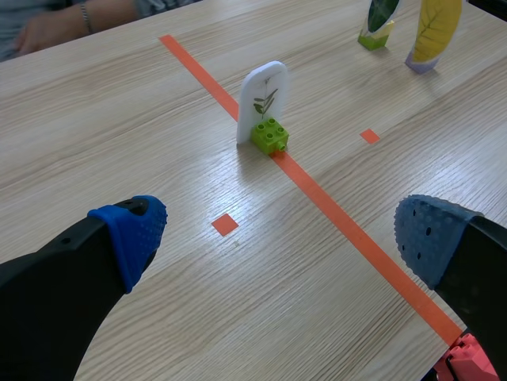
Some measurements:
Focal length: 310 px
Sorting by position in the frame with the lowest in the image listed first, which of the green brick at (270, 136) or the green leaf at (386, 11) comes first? The green brick
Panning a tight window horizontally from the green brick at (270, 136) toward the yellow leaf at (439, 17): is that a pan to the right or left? Right
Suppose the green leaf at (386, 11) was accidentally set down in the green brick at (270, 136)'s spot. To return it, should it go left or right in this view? Right
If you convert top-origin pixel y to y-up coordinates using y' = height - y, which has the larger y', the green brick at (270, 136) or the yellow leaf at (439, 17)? The yellow leaf
